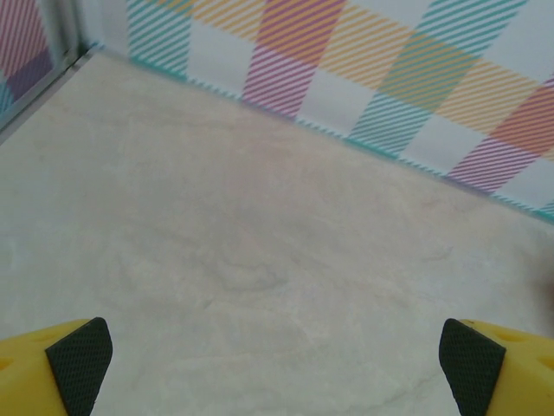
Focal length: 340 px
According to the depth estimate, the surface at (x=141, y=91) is 45.5 cm from the camera.
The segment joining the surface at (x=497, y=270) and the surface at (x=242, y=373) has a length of 36.5 cm.
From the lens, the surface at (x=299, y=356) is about 31.7 cm away.
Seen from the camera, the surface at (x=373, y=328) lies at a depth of 35.4 cm.
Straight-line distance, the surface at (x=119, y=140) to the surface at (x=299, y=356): 31.1 cm.
